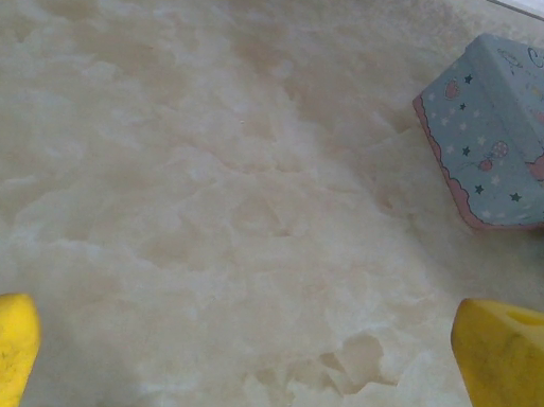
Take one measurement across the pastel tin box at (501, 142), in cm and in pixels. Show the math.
True size ≈ 14.0 cm
Endpoints: (501, 38), (501, 227)
Apparent size = 227 - 38 = 189 px
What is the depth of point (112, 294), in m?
0.19
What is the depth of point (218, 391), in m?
0.18
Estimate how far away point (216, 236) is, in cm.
22.3
